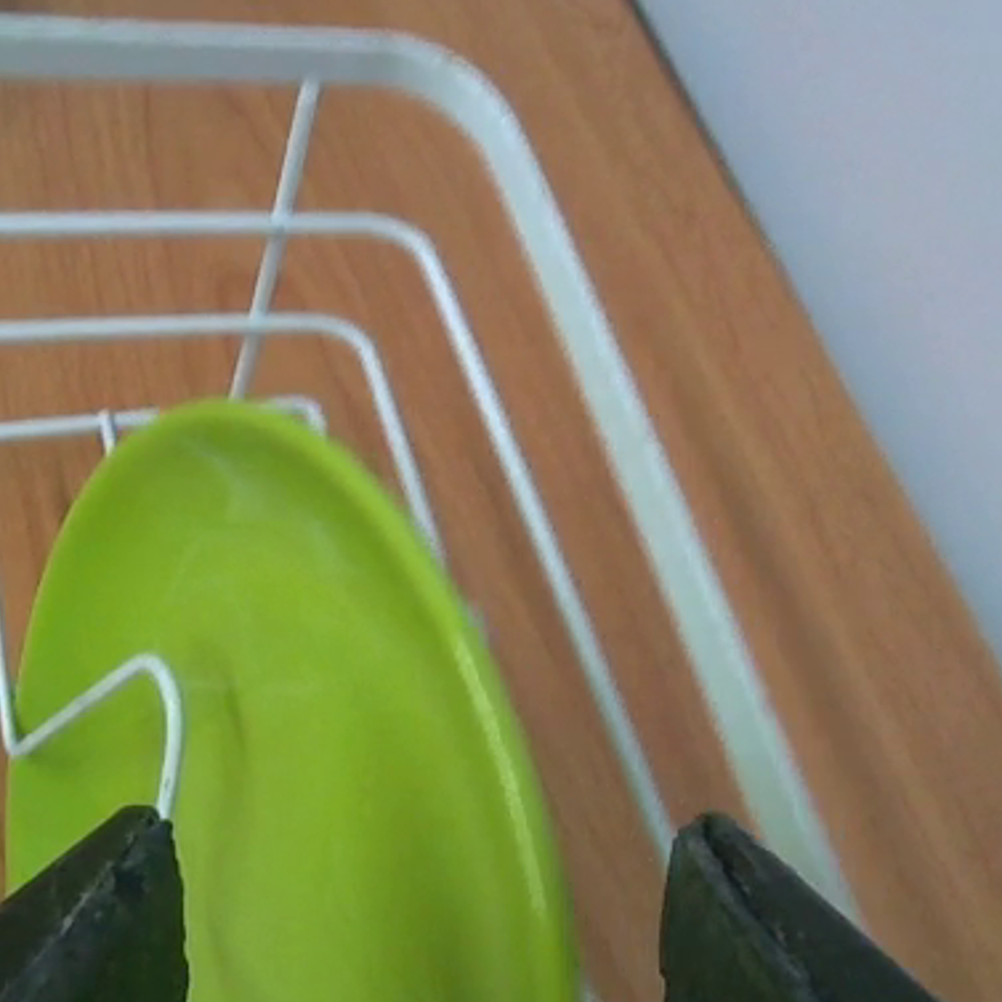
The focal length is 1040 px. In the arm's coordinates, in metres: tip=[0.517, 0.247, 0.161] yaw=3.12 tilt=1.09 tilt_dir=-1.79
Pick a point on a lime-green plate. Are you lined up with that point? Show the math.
Lime-green plate: at (336, 740)
Where the gripper would land if lowered straight down: (325, 919)
Offset right in the image ≈ -0.001 m
Offset up in the image ≈ 0.020 m
Image right, in the arm's axes = (cos(yaw), sin(yaw)) = (cos(3.12), sin(3.12)) = (-1.000, 0.022)
Image up, in the arm's axes = (-sin(yaw), cos(yaw)) = (-0.022, -1.000)
Move = offset right * image right + offset up * image up = -0.001 * (-1.000, 0.022) + 0.020 * (-0.022, -1.000) = (0.001, -0.020) m
Goal = tip + move = (0.517, 0.247) + (0.001, -0.020) = (0.518, 0.227) m
Length of the move = sqrt(0.001^2 + (-0.020)^2) = 0.02002 m
Lined up (within 0.02 m)? 0.02002 >= 0.02, so no
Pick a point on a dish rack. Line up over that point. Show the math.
Dish rack: at (97, 43)
Where the gripper would land if lowered straight down: (325, 919)
Offset right in the image ≈ -0.049 m
Offset up in the image ≈ 0.131 m
Image right, in the arm's axes = (cos(yaw), sin(yaw)) = (cos(3.12), sin(3.12)) = (-1.000, 0.022)
Image up, in the arm's axes = (-sin(yaw), cos(yaw)) = (-0.022, -1.000)
Move = offset right * image right + offset up * image up = -0.049 * (-1.000, 0.022) + 0.131 * (-0.022, -1.000) = (0.046, -0.132) m
Goal = tip + move = (0.517, 0.247) + (0.046, -0.132) = (0.563, 0.115) m
Length of the move = sqrt(0.046^2 + (-0.132)^2) = 0.140 m
Already lined up (within 0.02 m)? 0.140 >= 0.02, so no
